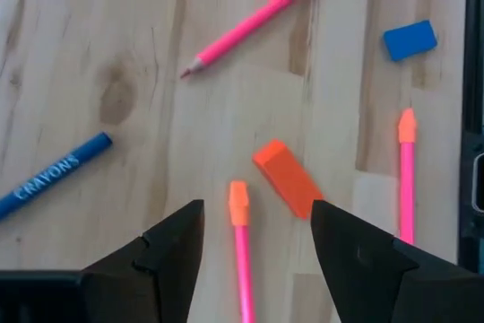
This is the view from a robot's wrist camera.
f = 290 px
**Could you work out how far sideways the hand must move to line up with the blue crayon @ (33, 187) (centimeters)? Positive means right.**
-11.0

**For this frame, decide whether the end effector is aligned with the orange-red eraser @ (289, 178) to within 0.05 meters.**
Yep

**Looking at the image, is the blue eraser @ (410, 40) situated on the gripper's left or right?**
right

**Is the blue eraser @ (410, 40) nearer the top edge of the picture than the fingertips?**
Yep

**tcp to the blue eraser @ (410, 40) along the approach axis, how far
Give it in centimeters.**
13.4

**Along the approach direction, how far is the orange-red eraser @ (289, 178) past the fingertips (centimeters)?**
6.8

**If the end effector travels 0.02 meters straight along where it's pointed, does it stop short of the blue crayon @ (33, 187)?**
Yep

